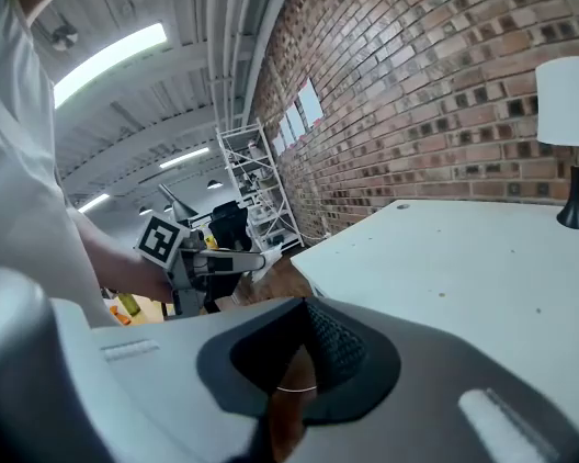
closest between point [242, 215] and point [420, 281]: point [420, 281]
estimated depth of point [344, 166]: 0.98 m
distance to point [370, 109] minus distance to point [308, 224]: -1.43 m
